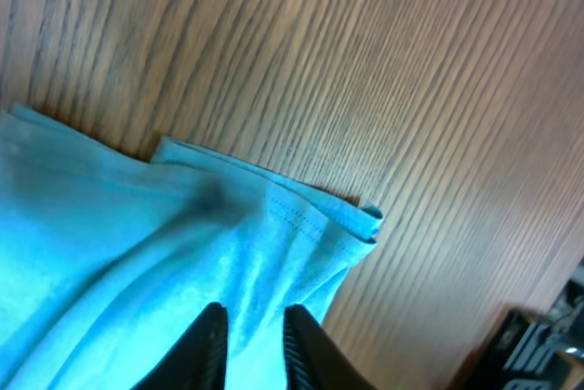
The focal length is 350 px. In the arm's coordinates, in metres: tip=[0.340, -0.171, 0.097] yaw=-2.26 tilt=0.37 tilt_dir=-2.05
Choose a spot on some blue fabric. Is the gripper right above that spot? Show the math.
Blue fabric: at (100, 242)
Where the gripper would land: (188, 198)
Error right in the image ~ -0.044 m
Error up in the image ~ -0.016 m
Image right, in the arm's axes = (cos(yaw), sin(yaw)) = (cos(-2.26), sin(-2.26)) = (-0.636, -0.772)
Image up, in the arm's axes = (-sin(yaw), cos(yaw)) = (0.772, -0.636)
Move = error right * image right + error up * image up = -0.044 * (-0.636, -0.772) + (-0.016) * (0.772, -0.636) = (0.016, 0.044) m
Target = tip + move = (0.340, -0.171) + (0.016, 0.044) = (0.356, -0.127) m
Length of the move = sqrt(0.016**2 + 0.044**2) = 0.047 m
Lined up (within 0.02 m)? 0.047 >= 0.02, so no
